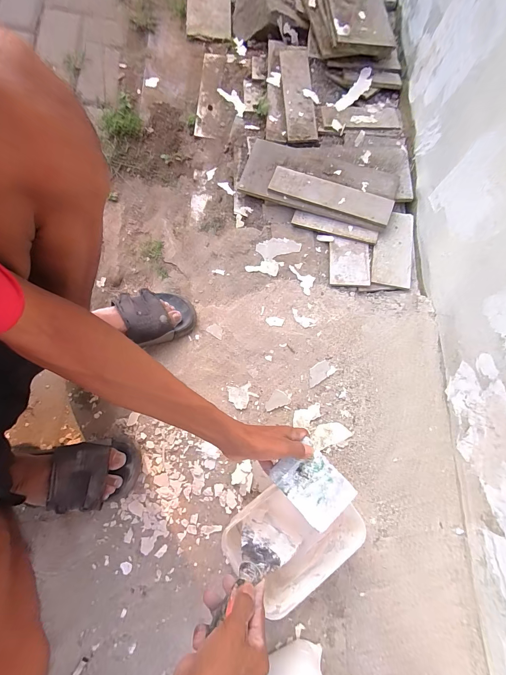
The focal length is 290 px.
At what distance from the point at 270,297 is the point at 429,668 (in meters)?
0.696

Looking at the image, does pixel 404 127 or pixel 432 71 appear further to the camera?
pixel 404 127

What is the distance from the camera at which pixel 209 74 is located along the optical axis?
847 mm

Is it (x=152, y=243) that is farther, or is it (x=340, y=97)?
(x=340, y=97)

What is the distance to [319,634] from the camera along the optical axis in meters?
0.446

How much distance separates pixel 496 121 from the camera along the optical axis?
20.49 inches

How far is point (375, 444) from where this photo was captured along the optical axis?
545 millimetres

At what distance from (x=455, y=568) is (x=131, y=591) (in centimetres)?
56.2

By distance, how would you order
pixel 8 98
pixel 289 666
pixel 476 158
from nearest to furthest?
pixel 8 98 < pixel 289 666 < pixel 476 158

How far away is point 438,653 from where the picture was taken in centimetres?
45.1

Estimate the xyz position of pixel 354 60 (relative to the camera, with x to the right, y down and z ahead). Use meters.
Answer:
(0.254, -0.693, 0.775)

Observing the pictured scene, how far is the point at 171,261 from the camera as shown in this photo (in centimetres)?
65.4

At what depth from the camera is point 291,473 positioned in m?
0.404

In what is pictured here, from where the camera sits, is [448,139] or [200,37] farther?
[200,37]

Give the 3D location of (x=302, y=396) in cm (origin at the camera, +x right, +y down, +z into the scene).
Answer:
(9.5, 11.7, 56.0)

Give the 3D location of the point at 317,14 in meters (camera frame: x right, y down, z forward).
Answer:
(0.165, -0.835, 0.807)

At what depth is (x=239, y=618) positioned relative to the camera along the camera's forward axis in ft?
0.983

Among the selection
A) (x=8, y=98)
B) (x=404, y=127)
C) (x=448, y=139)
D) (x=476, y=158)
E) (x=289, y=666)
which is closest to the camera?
(x=8, y=98)

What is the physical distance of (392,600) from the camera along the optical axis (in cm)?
47.0

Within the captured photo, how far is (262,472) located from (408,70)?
105.5 centimetres

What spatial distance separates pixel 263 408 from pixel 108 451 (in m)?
0.286

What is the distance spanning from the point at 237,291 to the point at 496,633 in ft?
2.421

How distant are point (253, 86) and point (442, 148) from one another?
0.515 m
